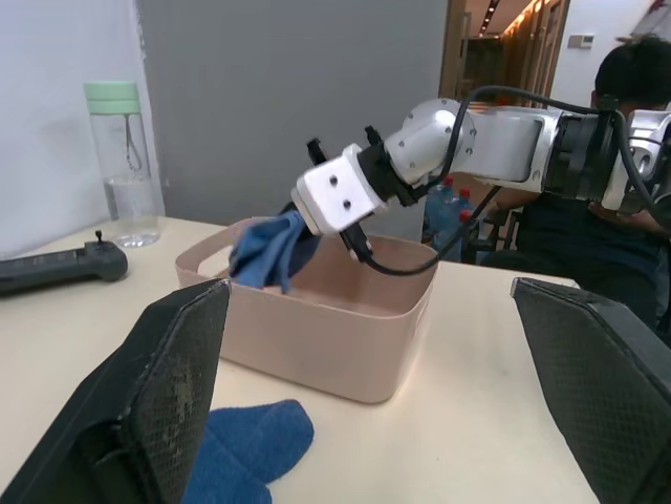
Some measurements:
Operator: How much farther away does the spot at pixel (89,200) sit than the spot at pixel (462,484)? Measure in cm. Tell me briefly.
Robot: Roughly 43.9 centimeters.
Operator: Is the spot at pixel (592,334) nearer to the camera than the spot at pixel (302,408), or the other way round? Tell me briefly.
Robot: Looks like the spot at pixel (592,334).
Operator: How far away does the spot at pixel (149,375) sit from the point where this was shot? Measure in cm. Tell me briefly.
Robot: Close to 6.0 centimeters.
